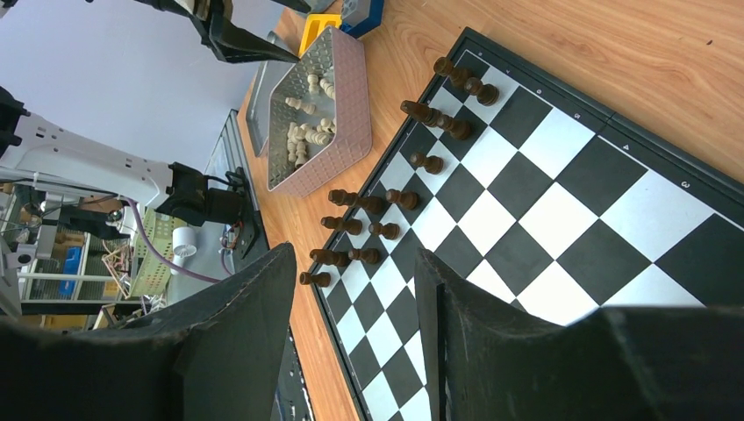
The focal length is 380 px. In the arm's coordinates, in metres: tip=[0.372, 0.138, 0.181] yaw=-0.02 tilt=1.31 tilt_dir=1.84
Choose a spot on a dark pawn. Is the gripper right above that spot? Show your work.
Dark pawn: pixel (432, 162)
Where the gripper would land: (528, 281)
Error right in the picture ~ -0.067 m
Error up in the picture ~ 0.105 m
Picture right, in the arm's axes = (cos(yaw), sin(yaw)) = (cos(-0.02), sin(-0.02)) = (1.000, -0.020)
Picture up, in the arm's axes = (-sin(yaw), cos(yaw)) = (0.020, 1.000)
Move = error right * picture right + error up * picture up = -0.067 * (1.000, -0.020) + 0.105 * (0.020, 1.000) = (-0.065, 0.106) m
Goal = tip + move = (0.372, 0.138) + (-0.065, 0.106) = (0.307, 0.244) m
Distance to move = sqrt((-0.065)**2 + 0.106**2) = 0.124 m
Lined up (within 0.02 m)? 0.124 >= 0.02, so no
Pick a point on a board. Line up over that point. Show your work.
Board: pixel (572, 214)
Where the gripper would land: (528, 281)
Error right in the picture ~ 0.034 m
Error up in the picture ~ 0.038 m
Picture right, in the arm's axes = (cos(yaw), sin(yaw)) = (cos(-0.02), sin(-0.02)) = (1.000, -0.020)
Picture up, in the arm's axes = (-sin(yaw), cos(yaw)) = (0.020, 1.000)
Move = error right * picture right + error up * picture up = 0.034 * (1.000, -0.020) + 0.038 * (0.020, 1.000) = (0.035, 0.037) m
Goal = tip + move = (0.372, 0.138) + (0.035, 0.037) = (0.407, 0.175) m
Distance to move = sqrt(0.035**2 + 0.037**2) = 0.051 m
Lined up already (within 0.02 m)? 0.051 >= 0.02, so no
